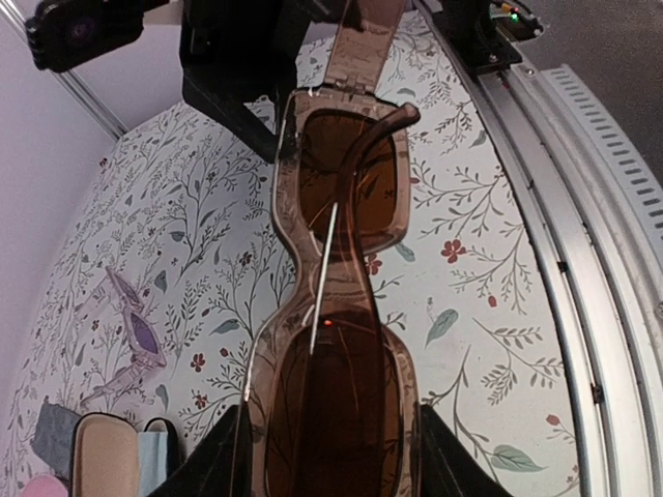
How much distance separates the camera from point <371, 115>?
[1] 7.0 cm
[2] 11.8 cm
2

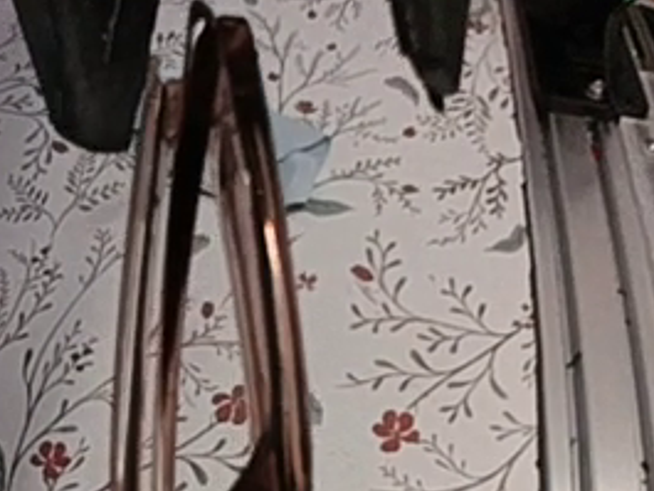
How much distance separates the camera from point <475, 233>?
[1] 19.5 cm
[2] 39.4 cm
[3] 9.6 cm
2

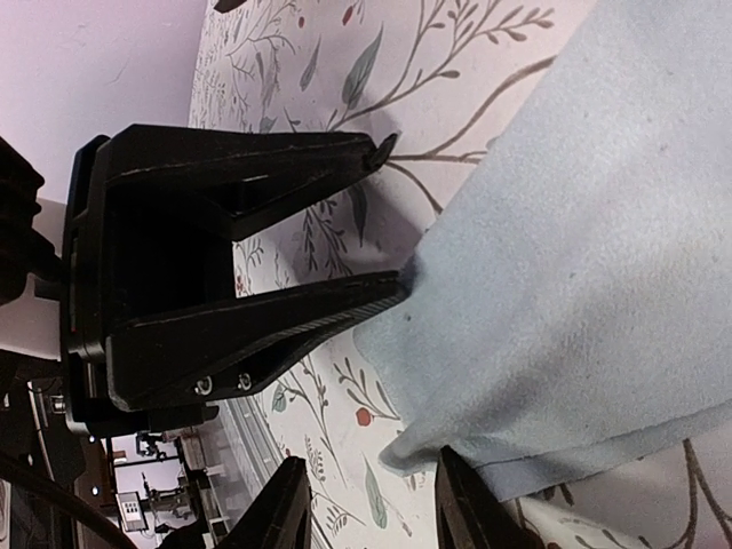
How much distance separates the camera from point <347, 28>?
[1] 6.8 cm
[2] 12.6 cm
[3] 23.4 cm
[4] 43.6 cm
2

